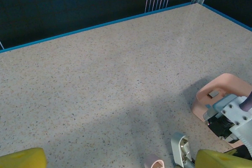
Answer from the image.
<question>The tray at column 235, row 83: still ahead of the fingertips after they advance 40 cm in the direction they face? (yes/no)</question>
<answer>No</answer>
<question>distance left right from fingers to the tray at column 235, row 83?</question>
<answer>Right by 0.255 m</answer>
